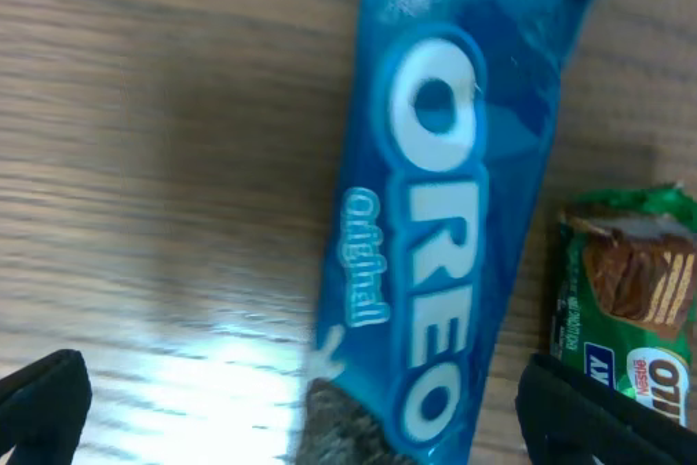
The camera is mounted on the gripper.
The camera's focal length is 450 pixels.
> The candy bag seen at column 469, row 31 on the left side of the tool? Reply YES or NO.
NO
> How far must you still advance to be level with the candy bag seen at column 469, row 31, in cm? Leave out the unit.
3.9
> Is the candy bag seen at column 469, row 31 higher or lower than the gripper's aim point in the wrist camera, and by what distance, in cm? Leave out the unit. Positive means down.
-6.6
